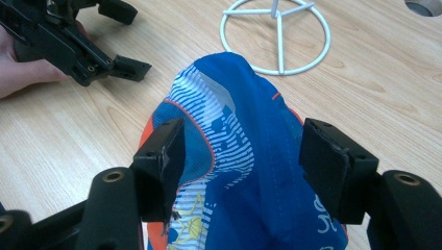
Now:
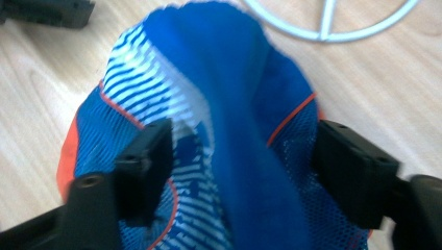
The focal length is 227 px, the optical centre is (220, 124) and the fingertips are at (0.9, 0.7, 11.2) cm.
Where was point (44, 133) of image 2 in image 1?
[117, 142]
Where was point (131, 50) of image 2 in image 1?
[185, 78]
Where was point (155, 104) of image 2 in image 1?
[198, 104]
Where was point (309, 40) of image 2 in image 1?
[274, 74]
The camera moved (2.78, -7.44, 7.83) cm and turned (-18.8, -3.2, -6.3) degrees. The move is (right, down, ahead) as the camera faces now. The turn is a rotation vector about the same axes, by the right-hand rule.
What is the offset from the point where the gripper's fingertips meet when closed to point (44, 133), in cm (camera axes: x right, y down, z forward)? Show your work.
Match in image 1: (117, 142)
Lens distortion: small
With the camera's turn undone = (117, 142) rotated by (18.8, 3.2, 6.3) degrees = (131, 56)
Shift in x = 131 − 44 = 87 px
Pixels from centre = 131 − 220 = -89 px
Depth = (focal length × move right − pixels from centre × move ahead) ÷ shift = (227 × 2.78 − (-89) × 7.83) ÷ 87 = (631.06 − (-696.87)) ÷ 87 = 1327.93 ÷ 87 = 15.3 cm
Right of the camera = (x − centre x) × depth ÷ focal length = (44 − 220) × 15.3 ÷ 227 = -11.9 cm
Down from the camera = (y − centre y) × depth ÷ focal length = (133 − 124) × 15.3 ÷ 227 = 0.6 cm
From the fingertips = (right, down, depth) − fingertips = (-11.9, 0.6, 15.3) − (0.9, 0.7, 11.2) = (-12.8, -0.1, 4.1) cm
Is that point where the fingertips would close? no
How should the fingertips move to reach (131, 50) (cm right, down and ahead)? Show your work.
Match in image 1: (185, 78)
Lens distortion: small
With the camera's turn undone = (185, 78) rotated by (18.8, 3.2, 6.3) degrees = (204, -11)
Shift in x = 204 − 131 = 73 px
Pixels from centre = 204 − 220 = -16 px
Depth = (focal length × move right − pixels from centre × move ahead) ÷ shift = (227 × 2.78 − (-16) × 7.83) ÷ 73 = (631.06 − (-125.28)) ÷ 73 = 756.34 ÷ 73 = 10.4 cm
Right of the camera = (x − centre x) × depth ÷ focal length = (131 − 220) × 10.4 ÷ 227 = -4.1 cm
Down from the camera = (y − centre y) × depth ÷ focal length = (50 − 124) × 10.4 ÷ 227 = -3.4 cm
From the fingertips = (right, down, depth) − fingertips = (-4.1, -3.4, 10.4) − (0.9, 0.7, 11.2) = (-5.0, -4.1, -0.8) cm
Is that point where the fingertips would close? no
